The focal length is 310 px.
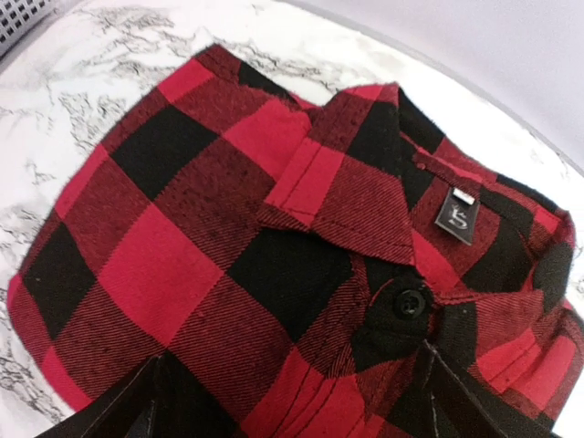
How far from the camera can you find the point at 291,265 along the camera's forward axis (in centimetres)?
10.8

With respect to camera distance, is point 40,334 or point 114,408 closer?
point 114,408

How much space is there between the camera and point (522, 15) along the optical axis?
0.140 meters

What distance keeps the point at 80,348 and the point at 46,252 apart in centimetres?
4.8

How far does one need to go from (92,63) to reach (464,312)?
0.276 m

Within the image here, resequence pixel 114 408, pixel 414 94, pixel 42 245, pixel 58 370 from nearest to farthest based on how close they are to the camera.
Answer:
pixel 114 408, pixel 58 370, pixel 42 245, pixel 414 94

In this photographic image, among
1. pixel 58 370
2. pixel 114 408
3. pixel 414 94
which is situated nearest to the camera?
pixel 114 408

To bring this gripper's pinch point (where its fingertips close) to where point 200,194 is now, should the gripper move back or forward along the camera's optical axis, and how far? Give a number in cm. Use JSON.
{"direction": "forward", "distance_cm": 1.8}

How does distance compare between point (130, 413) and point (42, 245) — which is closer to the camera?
point (130, 413)

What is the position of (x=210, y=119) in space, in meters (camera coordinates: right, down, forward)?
(-0.031, -0.041, 0.126)

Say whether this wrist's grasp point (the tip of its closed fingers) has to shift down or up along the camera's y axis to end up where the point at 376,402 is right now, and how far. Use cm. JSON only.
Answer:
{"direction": "down", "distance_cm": 1.8}

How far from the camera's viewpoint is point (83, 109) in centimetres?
17.5

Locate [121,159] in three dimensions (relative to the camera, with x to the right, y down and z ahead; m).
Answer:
(-0.070, -0.025, 0.121)

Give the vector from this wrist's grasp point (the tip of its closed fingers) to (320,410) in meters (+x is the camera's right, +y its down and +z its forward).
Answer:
(0.011, 0.014, -0.002)

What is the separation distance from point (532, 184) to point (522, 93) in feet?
0.267

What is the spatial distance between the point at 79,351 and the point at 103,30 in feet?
0.811

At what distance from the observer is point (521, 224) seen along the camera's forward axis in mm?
124

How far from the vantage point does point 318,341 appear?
10.6 cm

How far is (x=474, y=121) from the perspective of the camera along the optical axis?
0.183m

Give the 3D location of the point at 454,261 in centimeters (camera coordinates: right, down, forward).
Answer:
(6.9, 1.8, 11.4)

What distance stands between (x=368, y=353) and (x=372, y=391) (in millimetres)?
15

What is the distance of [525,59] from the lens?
0.541ft

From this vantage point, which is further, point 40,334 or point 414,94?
point 414,94

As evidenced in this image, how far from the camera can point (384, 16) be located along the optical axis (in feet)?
0.686

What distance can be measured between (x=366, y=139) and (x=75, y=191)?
13.0cm

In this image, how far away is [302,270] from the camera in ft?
0.355

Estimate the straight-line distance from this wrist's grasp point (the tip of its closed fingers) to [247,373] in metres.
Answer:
0.013
